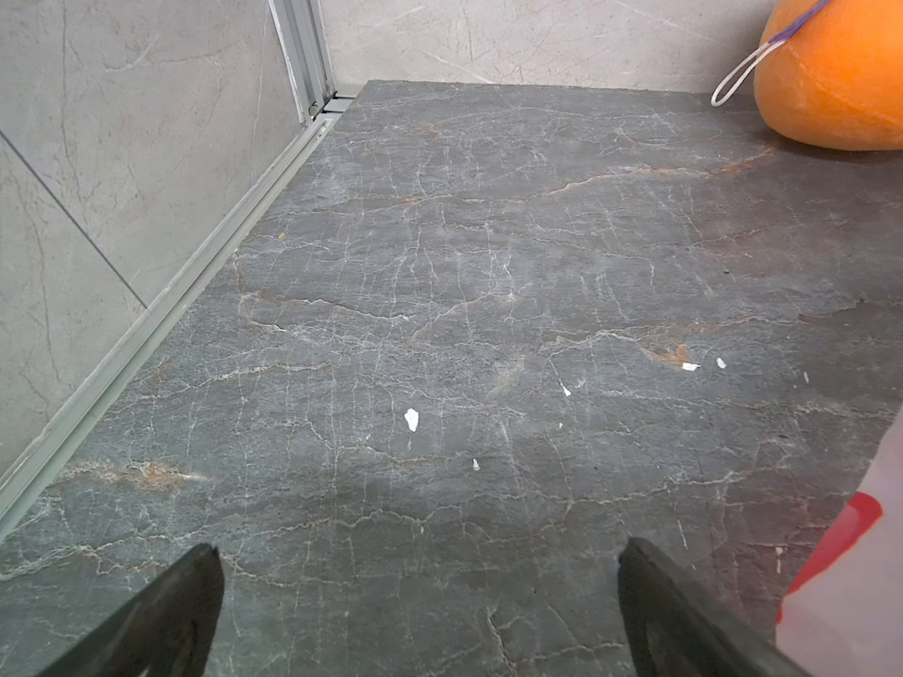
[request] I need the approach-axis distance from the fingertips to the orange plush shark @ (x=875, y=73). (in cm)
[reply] 19.4 centimetres
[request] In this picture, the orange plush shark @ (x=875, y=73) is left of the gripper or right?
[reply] right
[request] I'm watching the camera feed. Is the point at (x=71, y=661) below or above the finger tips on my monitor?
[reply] below
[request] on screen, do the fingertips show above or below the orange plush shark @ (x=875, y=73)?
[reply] below
